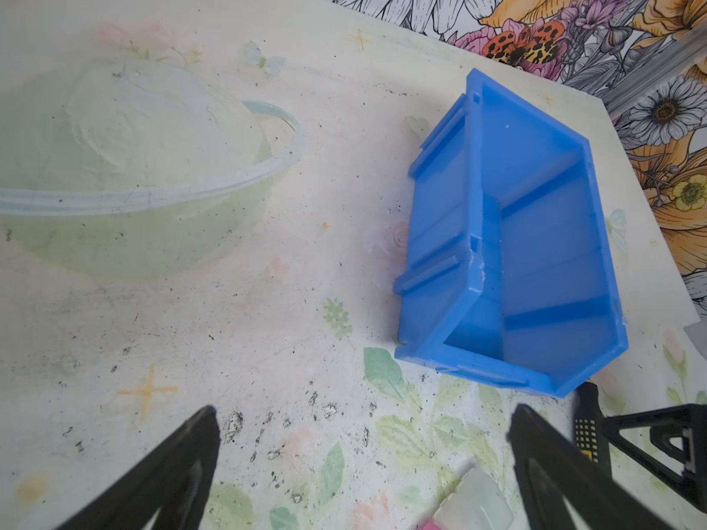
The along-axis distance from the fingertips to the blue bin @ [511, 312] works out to 0.195 m.
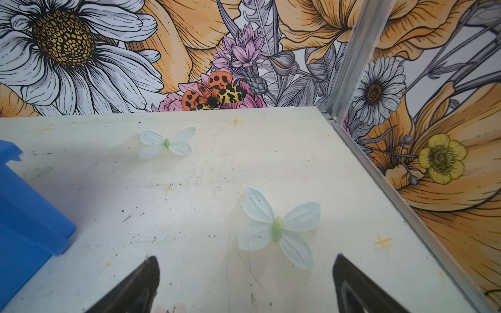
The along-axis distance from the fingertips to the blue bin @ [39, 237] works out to 0.054 m.
